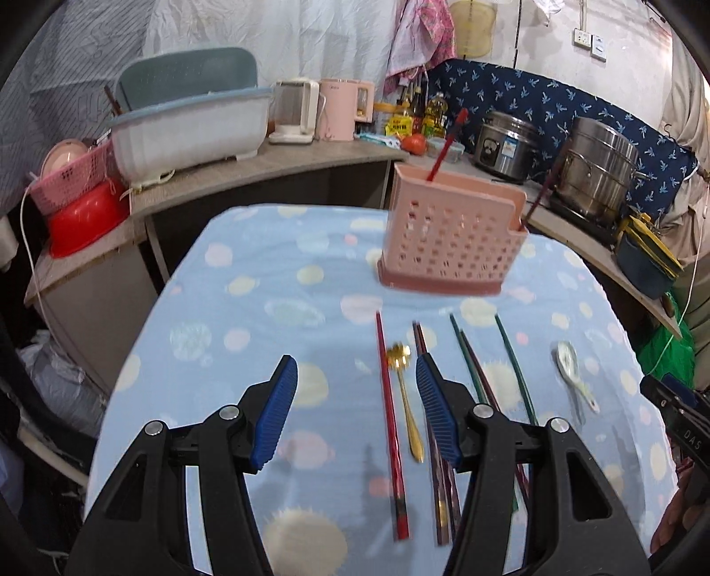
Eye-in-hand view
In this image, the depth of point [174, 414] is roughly 19.1 cm.
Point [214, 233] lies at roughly 40.6 cm from the camera.
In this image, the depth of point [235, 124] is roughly 50.1 cm.
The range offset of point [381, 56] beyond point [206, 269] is 56.9 cm.
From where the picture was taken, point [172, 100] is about 48.7 cm away.
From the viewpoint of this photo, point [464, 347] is 28.5 cm away.
